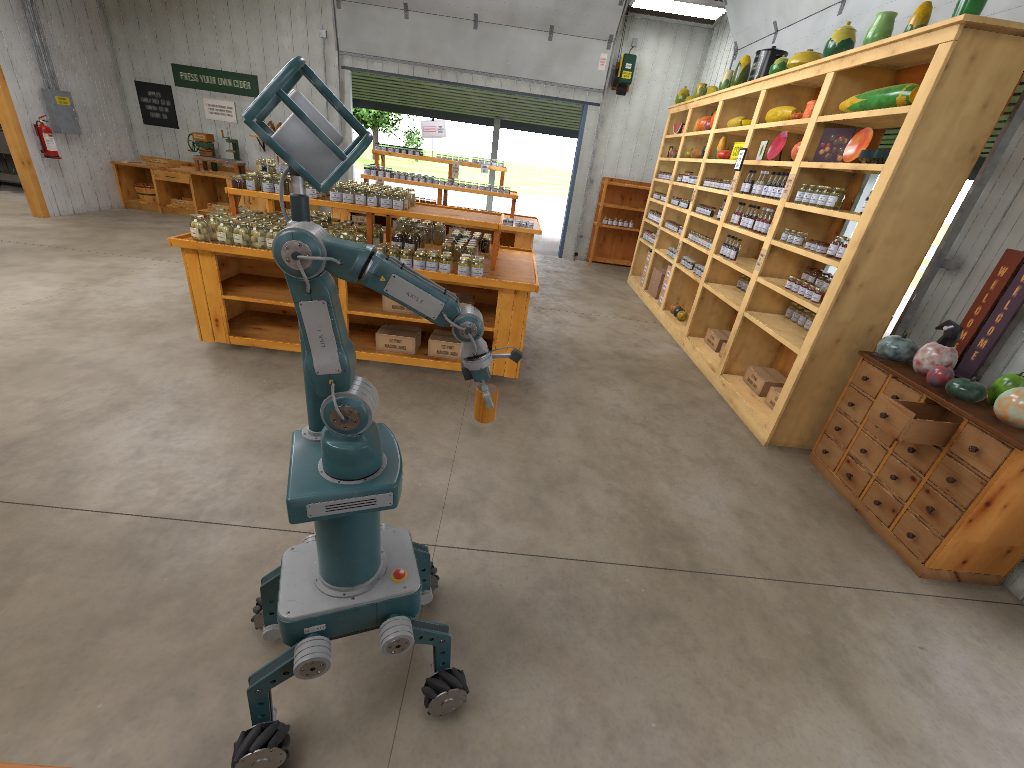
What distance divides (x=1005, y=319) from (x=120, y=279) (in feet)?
22.200

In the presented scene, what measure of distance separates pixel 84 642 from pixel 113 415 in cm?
151.7

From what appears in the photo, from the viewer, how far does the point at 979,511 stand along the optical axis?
1992 mm

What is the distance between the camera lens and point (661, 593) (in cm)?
192.3

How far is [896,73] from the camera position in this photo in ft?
9.450

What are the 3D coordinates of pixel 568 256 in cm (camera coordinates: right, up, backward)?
(103.0, 232.4, -816.7)

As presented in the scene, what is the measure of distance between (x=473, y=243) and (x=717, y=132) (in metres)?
2.879

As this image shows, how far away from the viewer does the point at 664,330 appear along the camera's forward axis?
5.156 meters

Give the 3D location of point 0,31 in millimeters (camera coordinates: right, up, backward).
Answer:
(-6156, 4242, -5393)

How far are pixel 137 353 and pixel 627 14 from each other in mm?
7460

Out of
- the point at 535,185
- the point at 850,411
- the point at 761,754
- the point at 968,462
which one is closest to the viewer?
the point at 761,754

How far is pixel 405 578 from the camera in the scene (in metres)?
1.301

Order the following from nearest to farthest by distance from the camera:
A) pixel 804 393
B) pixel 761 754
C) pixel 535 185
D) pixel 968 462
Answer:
pixel 761 754 < pixel 968 462 < pixel 804 393 < pixel 535 185

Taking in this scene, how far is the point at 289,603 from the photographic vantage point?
3.908 ft

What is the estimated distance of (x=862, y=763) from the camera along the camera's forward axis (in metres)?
1.438

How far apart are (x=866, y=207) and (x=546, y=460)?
2266mm

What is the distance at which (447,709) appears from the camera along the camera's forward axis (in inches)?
55.12

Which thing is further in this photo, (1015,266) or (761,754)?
(1015,266)

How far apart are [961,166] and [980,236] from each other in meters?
0.464

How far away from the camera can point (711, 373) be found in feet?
13.108

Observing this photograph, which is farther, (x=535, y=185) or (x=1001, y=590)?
(x=535, y=185)

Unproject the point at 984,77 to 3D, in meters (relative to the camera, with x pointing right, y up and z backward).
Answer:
(2.278, 1.478, -2.161)

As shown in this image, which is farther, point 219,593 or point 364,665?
point 219,593
